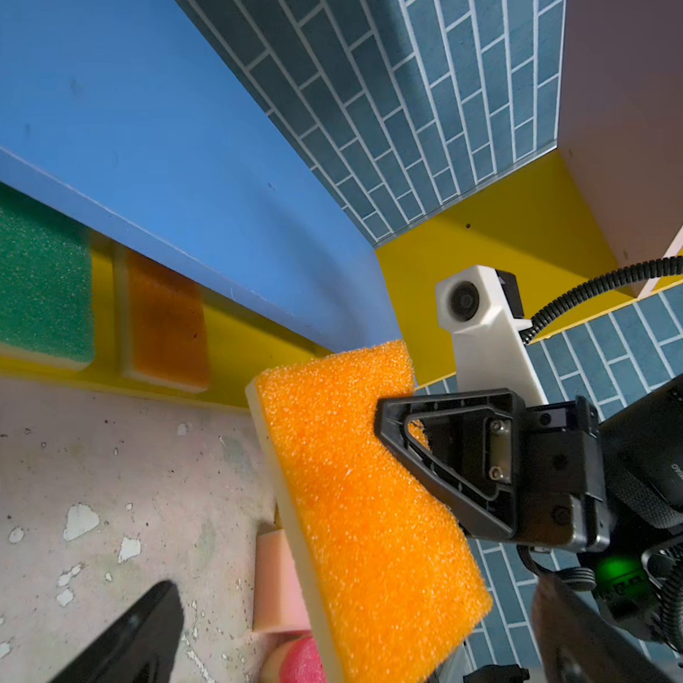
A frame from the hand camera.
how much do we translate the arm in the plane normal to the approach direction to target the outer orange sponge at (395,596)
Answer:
right 0.7 in, down 1.7 in
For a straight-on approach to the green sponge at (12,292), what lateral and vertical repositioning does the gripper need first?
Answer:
left 7.2 in, up 1.2 in
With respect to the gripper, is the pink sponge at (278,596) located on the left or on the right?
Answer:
left
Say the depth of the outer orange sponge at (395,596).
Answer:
5.5 in
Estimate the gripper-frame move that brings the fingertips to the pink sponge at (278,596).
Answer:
left 2.3 in, down 8.2 in, forward 5.8 in
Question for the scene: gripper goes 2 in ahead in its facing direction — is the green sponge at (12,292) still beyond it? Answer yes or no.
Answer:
yes
